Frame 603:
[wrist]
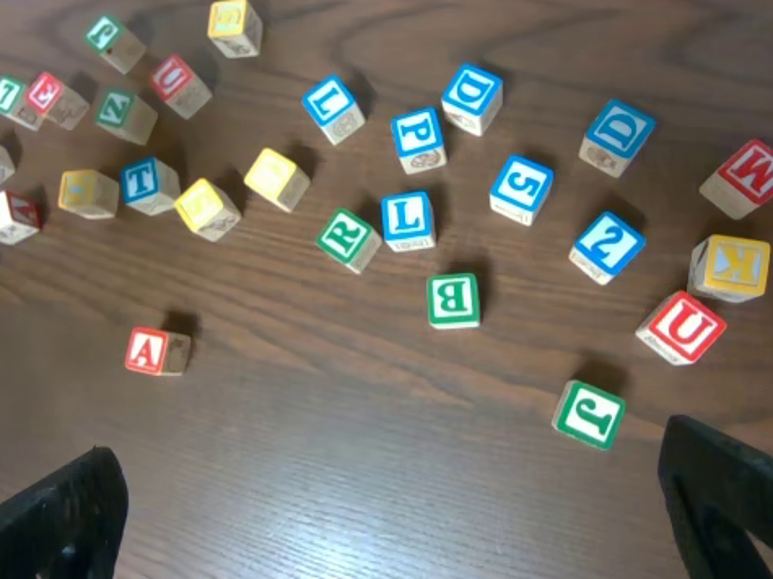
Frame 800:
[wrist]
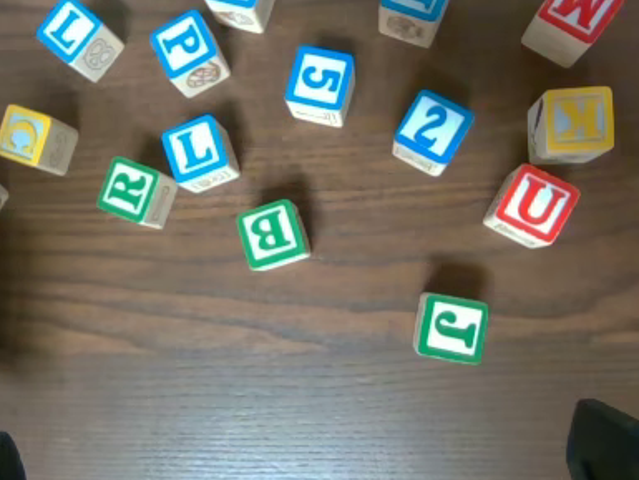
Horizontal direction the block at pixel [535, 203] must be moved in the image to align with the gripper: left.
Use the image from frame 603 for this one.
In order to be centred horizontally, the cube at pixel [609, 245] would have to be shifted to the left.
